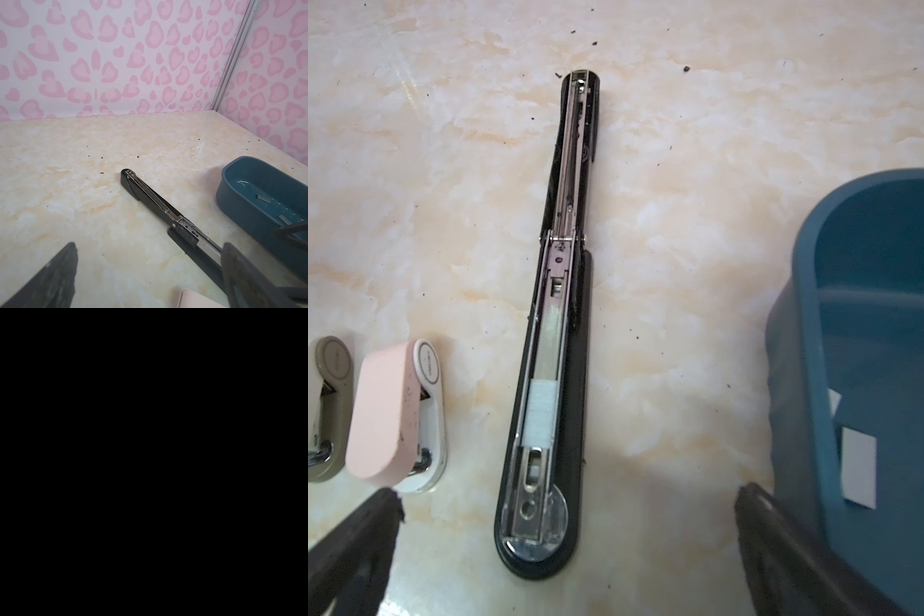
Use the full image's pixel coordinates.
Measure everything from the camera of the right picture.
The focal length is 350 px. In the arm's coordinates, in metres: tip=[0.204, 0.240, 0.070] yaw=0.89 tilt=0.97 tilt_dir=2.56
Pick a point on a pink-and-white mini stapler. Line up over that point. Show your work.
Pink-and-white mini stapler: pixel (382, 416)
Where the gripper would land: (582, 505)
Gap right in the picture ≈ -0.079 m
Gap up in the picture ≈ 0.031 m
Picture right, in the arm's axes = (cos(yaw), sin(yaw)) = (cos(0.89), sin(0.89)) = (0.629, 0.777)
Picture up, in the arm's axes = (-sin(yaw), cos(yaw)) = (-0.777, 0.629)
Move = gap right · picture right + gap up · picture up = -0.079 · (0.629, 0.777) + 0.031 · (-0.777, 0.629) = (-0.074, -0.042) m
New position = tip + move = (0.204, 0.240) + (-0.074, -0.042) = (0.130, 0.198) m
Distance to move = √((-0.074)² + (-0.042)²) = 0.085 m
Lined up before moving (within 0.02 m)? 0.085 ≥ 0.02, so no
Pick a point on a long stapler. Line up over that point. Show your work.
Long stapler: pixel (558, 256)
Where the gripper would land: (582, 505)
Gap right in the picture ≈ -0.008 m
Gap up in the picture ≈ 0.108 m
Picture right, in the arm's axes = (cos(yaw), sin(yaw)) = (cos(0.89), sin(0.89)) = (0.629, 0.777)
Picture up, in the arm's axes = (-sin(yaw), cos(yaw)) = (-0.777, 0.629)
Move = gap right · picture right + gap up · picture up = -0.008 · (0.629, 0.777) + 0.108 · (-0.777, 0.629) = (-0.089, 0.062) m
New position = tip + move = (0.204, 0.240) + (-0.089, 0.062) = (0.115, 0.302) m
Distance to move = √((-0.089)² + 0.062²) = 0.108 m
Lined up before moving (within 0.02 m)? 0.108 ≥ 0.02, so no
